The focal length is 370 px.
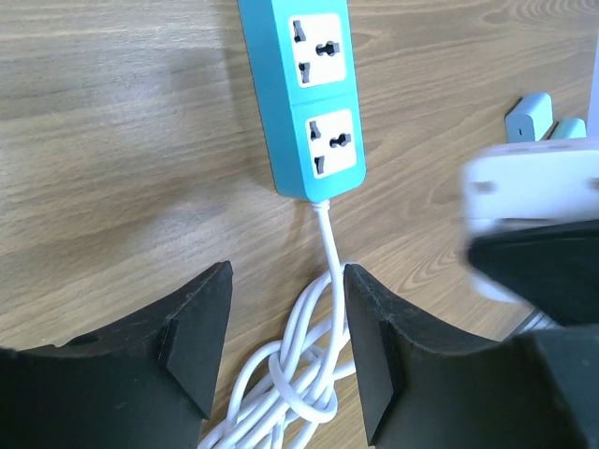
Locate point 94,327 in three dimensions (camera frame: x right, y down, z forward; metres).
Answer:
(-0.105, 0.049, 0.183)

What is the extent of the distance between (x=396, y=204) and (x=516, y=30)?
0.23 m

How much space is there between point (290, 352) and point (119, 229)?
130mm

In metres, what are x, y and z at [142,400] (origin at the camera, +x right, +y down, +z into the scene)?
(-0.030, 0.033, 0.069)

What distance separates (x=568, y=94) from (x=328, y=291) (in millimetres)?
425

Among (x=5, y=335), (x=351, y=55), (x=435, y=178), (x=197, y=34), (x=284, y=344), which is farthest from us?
(x=435, y=178)

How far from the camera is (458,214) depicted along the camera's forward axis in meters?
0.36

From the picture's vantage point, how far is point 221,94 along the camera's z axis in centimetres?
19.6

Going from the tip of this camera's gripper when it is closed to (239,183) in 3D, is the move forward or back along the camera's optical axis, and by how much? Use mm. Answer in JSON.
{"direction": "forward", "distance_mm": 65}

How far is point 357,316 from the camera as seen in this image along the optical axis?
12.1cm

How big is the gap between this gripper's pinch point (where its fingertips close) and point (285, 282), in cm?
10.4

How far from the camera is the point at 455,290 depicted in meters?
0.39

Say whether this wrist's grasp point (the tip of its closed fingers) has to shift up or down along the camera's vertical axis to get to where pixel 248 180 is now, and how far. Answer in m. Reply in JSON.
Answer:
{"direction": "up", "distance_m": 0.046}

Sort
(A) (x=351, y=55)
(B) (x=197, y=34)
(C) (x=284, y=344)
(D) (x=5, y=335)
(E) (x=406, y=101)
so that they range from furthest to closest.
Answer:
(E) (x=406, y=101) → (C) (x=284, y=344) → (A) (x=351, y=55) → (B) (x=197, y=34) → (D) (x=5, y=335)

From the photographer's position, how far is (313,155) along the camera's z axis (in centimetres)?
20.3

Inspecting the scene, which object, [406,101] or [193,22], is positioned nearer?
[193,22]

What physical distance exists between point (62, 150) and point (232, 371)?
0.534 feet

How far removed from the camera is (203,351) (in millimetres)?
111

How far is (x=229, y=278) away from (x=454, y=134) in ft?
0.88

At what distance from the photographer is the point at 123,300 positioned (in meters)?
0.19

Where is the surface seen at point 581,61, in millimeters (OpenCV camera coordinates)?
(354, -213, 459)

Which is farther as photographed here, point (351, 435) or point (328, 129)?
point (351, 435)

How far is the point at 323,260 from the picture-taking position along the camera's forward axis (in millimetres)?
268

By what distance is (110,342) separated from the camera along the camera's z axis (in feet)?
0.23

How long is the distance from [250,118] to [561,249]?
0.16m

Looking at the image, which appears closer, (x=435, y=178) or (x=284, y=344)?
(x=284, y=344)

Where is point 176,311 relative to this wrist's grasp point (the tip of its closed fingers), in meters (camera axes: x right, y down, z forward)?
(-0.027, 0.005, -0.056)
